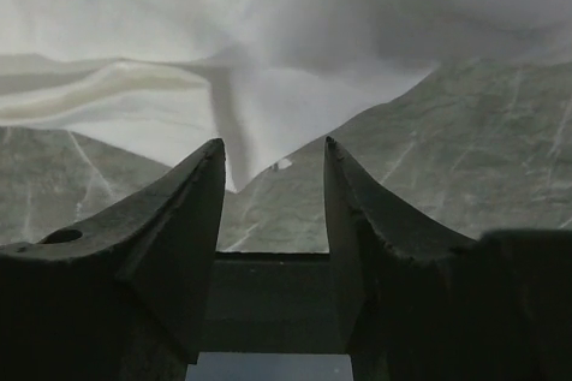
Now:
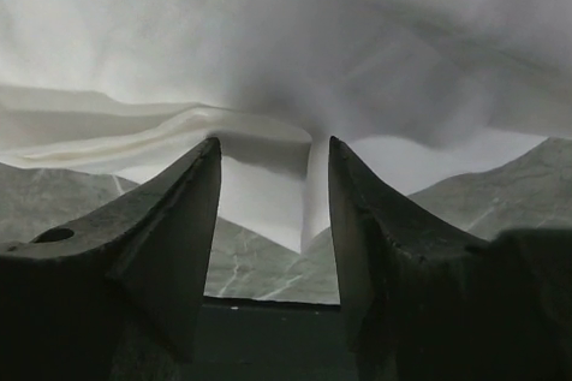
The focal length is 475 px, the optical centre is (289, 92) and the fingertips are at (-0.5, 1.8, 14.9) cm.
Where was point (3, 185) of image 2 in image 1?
out of view
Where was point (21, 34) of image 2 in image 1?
out of view
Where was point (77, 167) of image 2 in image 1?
[34, 125]
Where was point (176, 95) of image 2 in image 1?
[104, 51]
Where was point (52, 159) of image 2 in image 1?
[9, 116]
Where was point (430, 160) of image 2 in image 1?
[336, 94]
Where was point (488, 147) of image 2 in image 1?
[388, 79]
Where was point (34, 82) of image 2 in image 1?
out of view
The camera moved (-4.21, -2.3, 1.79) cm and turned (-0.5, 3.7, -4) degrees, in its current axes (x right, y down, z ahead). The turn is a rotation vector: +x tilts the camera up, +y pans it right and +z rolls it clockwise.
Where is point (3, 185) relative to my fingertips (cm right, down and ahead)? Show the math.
Same point in image 1: out of view, so can't triangulate
Estimated depth ≈ 18.6 cm
Right of the camera ≈ -11.4 cm
Down from the camera ≈ 3.7 cm
Offset = (right, down, depth) - fingertips = (-11.4, 3.7, 18.6) - (-0.5, 1.8, 14.9) = (-10.9, 1.9, 3.7) cm
If I closed now, would that point be between the fingertips? no
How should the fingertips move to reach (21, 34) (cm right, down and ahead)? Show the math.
Same point in image 1: out of view, so can't triangulate
Estimated depth ≈ 13.8 cm
Right of the camera = (x - centre x) × depth / focal length = (21 - 289) × 13.8 / 475 = -7.8 cm
Down from the camera = (y - centre y) × depth / focal length = (34 - 92) × 13.8 / 475 = -1.7 cm
Offset = (right, down, depth) - fingertips = (-7.8, -1.7, 13.8) - (-0.5, 1.8, 14.9) = (-7.3, -3.5, -1.1) cm
If I closed now, would that point be between the fingertips? no
